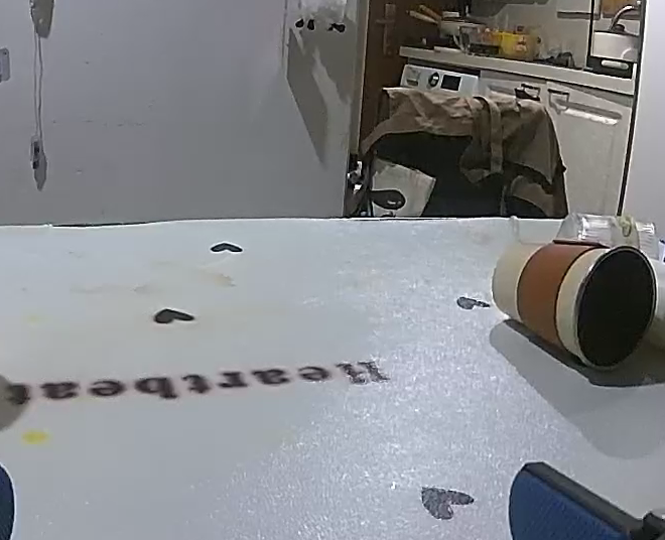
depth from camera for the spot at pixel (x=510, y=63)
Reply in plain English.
The camera is 8.7 feet from the spot at pixel (x=510, y=63).
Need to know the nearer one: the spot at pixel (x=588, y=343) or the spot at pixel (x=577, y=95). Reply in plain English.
The nearer one is the spot at pixel (x=588, y=343).
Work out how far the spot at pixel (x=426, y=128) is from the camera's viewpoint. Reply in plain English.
4.6 feet, roughly.
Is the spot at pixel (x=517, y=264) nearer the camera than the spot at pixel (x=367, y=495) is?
no
